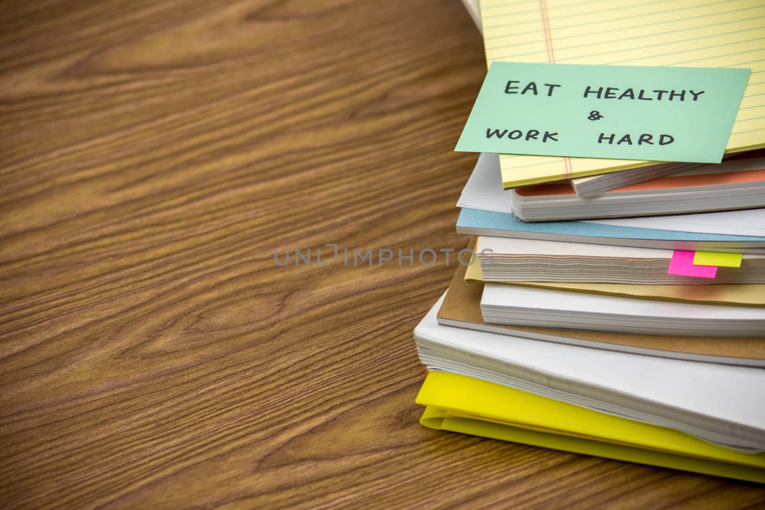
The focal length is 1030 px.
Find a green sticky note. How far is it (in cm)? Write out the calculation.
Pixel: (604, 112)
Edge pixels: (471, 112), (737, 110)
Size in the image = sqrt((737 - 471)^2 + (112 - 110)^2) = 266 px
True size: about 12.5 cm
Distance = focal length * true size / size in the image = 1030 * 12.5 / 266 = 48.4 cm
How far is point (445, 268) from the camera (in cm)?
55.6
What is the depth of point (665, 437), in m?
0.449
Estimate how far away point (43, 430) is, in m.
0.514
